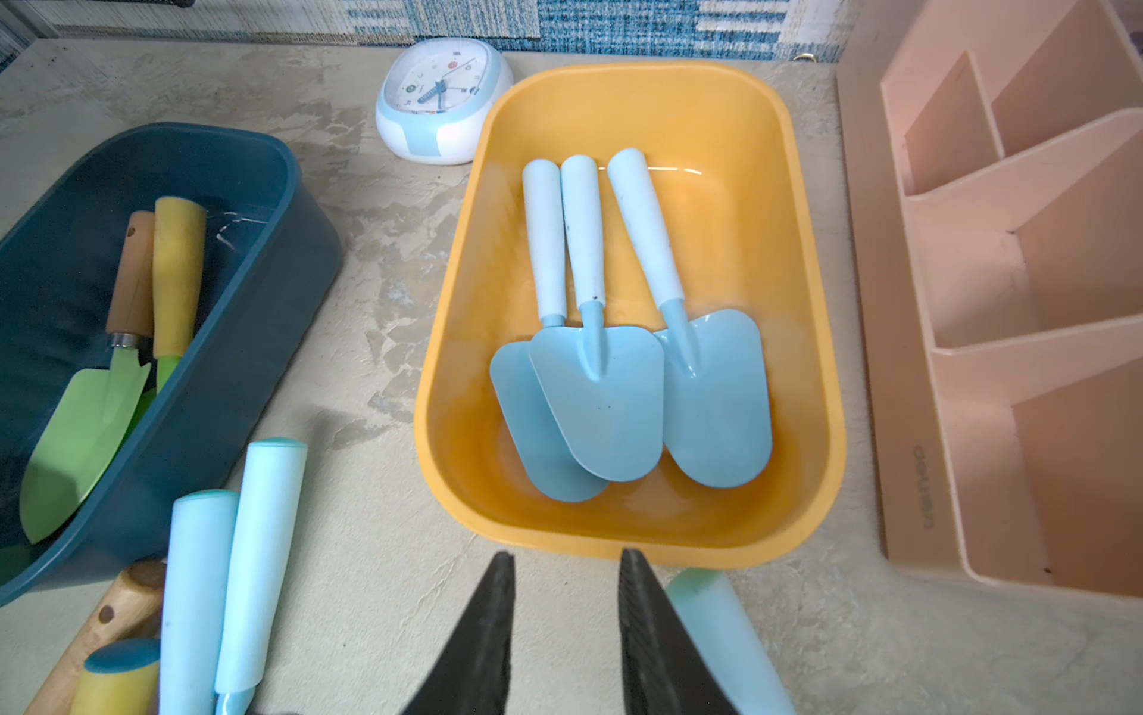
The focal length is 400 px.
A person stands in front of the camera, facing it. Which of their hands, left or right, is farther from the pale blue handle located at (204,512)?
Answer: Left.
Which edge of the image, right or left, should be trimmed inward to remove the pale blue handle while keeping the pale blue shovel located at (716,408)?
Answer: Left.
